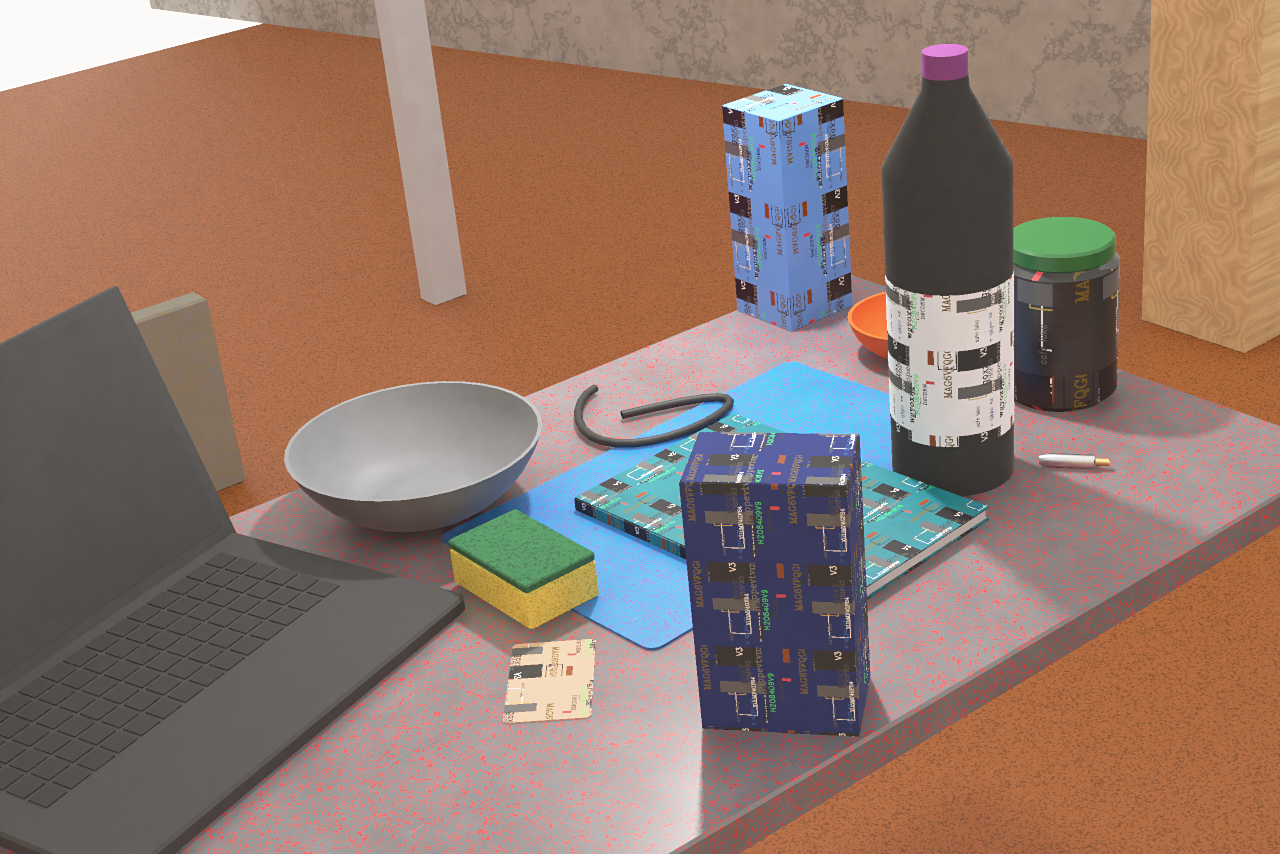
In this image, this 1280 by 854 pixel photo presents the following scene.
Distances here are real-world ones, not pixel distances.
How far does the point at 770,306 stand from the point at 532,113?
130.53 inches

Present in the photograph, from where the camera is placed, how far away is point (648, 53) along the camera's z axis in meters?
5.029

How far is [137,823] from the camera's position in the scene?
3.477ft

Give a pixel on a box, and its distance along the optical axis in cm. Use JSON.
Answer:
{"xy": [788, 205], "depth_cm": 156.0}

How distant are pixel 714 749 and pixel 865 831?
1.145 m

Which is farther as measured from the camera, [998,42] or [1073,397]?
[998,42]

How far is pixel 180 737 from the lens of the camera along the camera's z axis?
1.131 meters

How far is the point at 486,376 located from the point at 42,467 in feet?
7.133

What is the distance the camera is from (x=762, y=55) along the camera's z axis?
4.795 metres

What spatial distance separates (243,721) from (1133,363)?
2.358m

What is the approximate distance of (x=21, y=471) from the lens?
122.9cm

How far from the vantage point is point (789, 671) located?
107.7cm

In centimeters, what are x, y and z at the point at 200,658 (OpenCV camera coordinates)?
(-28.4, 15.0, 120.7)

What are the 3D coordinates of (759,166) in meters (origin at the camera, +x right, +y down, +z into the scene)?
(0.100, -0.218, 1.564)

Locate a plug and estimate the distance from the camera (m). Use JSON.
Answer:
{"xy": [1072, 461], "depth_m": 1.344}

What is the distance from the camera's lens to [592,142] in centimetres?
457.4

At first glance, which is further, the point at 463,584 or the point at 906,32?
the point at 906,32

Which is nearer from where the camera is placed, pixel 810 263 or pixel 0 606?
pixel 0 606

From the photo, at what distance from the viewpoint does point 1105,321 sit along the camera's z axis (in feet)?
4.591
